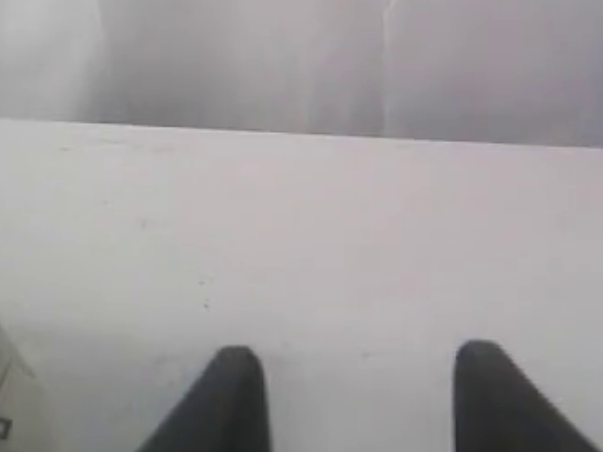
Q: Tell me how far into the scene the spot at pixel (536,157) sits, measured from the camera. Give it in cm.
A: 75
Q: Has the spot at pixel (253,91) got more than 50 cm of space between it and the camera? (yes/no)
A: Yes
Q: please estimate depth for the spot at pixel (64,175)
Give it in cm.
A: 71
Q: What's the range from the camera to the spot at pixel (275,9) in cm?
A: 77
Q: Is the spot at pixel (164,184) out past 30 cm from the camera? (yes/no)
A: Yes
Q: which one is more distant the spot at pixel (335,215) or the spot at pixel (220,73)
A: spot at pixel (220,73)
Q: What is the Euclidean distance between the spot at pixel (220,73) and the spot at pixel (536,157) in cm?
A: 29
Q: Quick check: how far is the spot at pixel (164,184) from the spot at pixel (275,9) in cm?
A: 19
